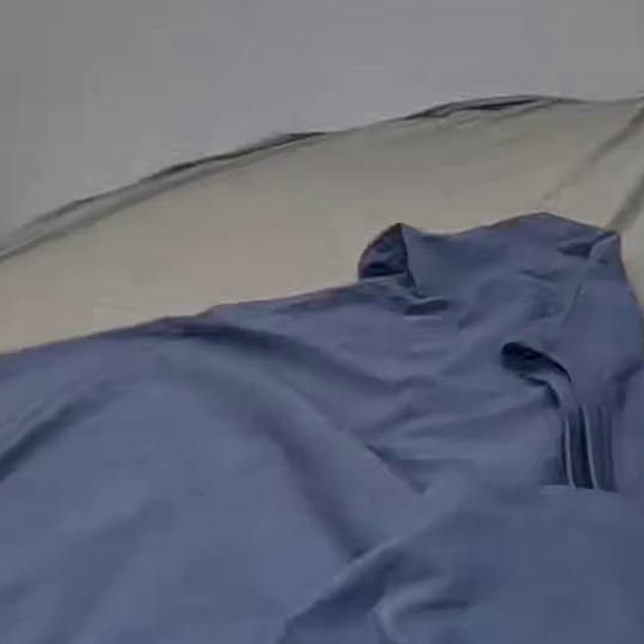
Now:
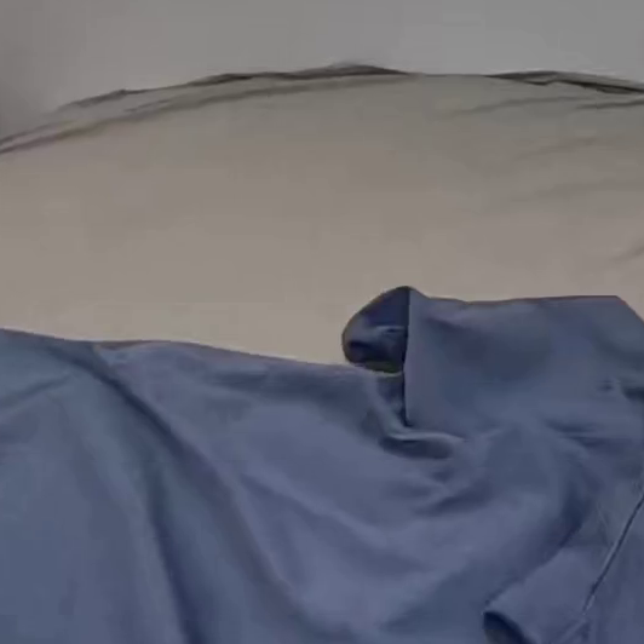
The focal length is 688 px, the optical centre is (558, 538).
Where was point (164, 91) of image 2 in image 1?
[121, 190]
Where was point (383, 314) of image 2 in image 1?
[385, 243]
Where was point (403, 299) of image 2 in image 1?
[398, 231]
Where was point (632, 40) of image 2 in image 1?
[512, 60]
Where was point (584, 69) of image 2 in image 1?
[478, 94]
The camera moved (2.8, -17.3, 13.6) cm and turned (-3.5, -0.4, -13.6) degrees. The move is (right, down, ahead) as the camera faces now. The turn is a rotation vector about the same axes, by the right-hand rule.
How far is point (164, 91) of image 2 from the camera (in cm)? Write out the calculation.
Same point in image 1: (121, 190)
Lens distortion: too large to triangulate
Depth ≈ 100.4 cm
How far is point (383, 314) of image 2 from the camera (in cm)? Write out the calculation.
Same point in image 1: (385, 243)
Lens distortion: too large to triangulate
Depth ≈ 37.2 cm
